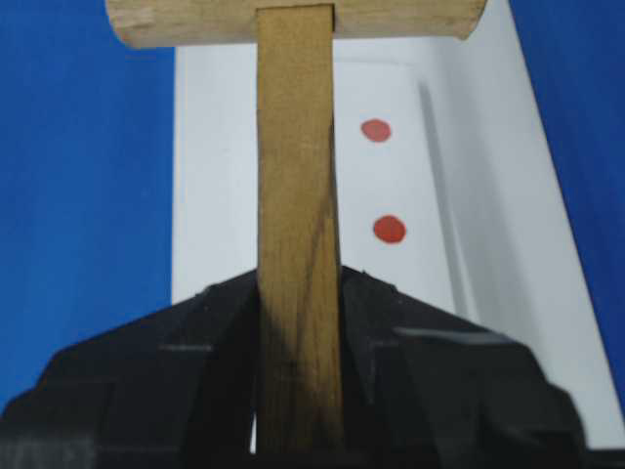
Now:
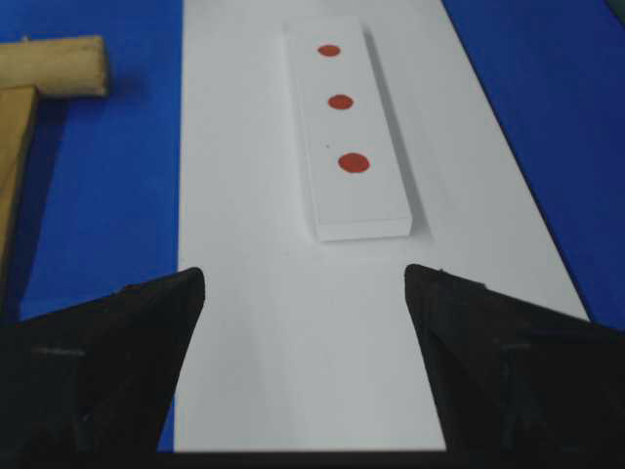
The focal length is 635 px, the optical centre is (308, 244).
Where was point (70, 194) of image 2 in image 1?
[23, 354]
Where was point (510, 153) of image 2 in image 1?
[591, 315]
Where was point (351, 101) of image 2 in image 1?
[402, 230]
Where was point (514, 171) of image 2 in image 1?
[596, 345]
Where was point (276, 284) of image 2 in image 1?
out of view
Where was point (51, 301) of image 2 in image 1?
out of view
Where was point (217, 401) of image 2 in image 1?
out of view
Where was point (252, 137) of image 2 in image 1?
hidden
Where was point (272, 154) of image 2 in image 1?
hidden
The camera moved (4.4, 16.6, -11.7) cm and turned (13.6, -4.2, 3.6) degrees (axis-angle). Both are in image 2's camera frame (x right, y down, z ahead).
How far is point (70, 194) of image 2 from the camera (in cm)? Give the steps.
Match in image 1: (23, 354)
Lens distortion: small
Without the rotation = (23, 354) rotated by (-13.6, 4.2, -3.6) degrees = (71, 531)
Shift in y = 531 − 194 = 337 px
Pixels from centre = 531 − 244 = 287 px
Depth = (focal length × move down − pixels from centre × move ahead) ÷ shift = (635 × 16.6 − 287 × (-11.7)) ÷ 337 = (10541 − (-3357.9)) ÷ 337 = 13898.9 ÷ 337 = 41.2 cm
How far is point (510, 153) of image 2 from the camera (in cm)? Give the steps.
Match in image 1: (591, 315)
Lens distortion: small
Without the rotation = (591, 315) rotated by (-13.6, 4.2, -3.6) degrees = (676, 459)
Shift in y = 459 − 153 = 306 px
Pixels from centre = 459 − 244 = 215 px
Depth = (focal length × move down − pixels from centre × move ahead) ÷ shift = (635 × 16.6 − 215 × (-11.7)) ÷ 306 = (10541 − (-2515.5)) ÷ 306 = 13056.5 ÷ 306 = 42.7 cm
